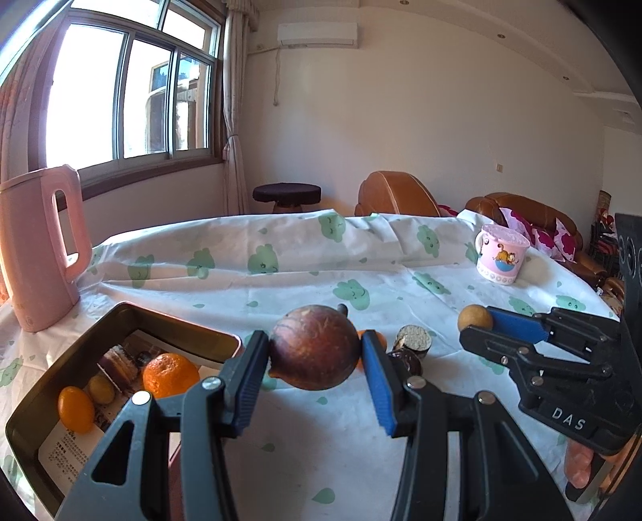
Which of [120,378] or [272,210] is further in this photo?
[272,210]

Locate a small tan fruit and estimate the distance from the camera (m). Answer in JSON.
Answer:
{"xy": [474, 318], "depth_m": 0.136}

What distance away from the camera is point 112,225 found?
926 millimetres

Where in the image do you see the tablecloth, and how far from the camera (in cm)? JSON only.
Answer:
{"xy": [281, 281], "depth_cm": 31.9}

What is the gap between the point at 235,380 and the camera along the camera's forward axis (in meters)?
0.077

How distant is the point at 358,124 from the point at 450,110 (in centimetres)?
101.2

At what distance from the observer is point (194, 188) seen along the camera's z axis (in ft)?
5.407

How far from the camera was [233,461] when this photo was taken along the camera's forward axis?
11.9 cm

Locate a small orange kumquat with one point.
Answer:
(75, 409)

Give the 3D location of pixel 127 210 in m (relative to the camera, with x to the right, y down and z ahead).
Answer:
(-1.017, -0.350, 1.023)

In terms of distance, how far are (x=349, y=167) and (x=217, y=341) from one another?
2370 mm

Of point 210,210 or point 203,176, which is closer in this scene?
point 203,176

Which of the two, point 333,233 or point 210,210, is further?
point 210,210

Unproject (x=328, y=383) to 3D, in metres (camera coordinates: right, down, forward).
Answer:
(0.007, 0.051, 0.105)

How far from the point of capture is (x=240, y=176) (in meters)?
2.098

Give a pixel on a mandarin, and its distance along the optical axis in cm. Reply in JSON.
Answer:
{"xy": [171, 375], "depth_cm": 13.9}

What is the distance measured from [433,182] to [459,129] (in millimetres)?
690

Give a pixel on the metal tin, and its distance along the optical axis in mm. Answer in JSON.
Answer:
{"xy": [120, 317], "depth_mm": 185}

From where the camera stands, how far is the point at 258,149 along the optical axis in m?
2.217

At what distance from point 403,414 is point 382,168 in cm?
247.2

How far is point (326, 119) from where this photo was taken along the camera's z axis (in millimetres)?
2033

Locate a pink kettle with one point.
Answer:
(40,249)

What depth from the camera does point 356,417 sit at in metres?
0.157
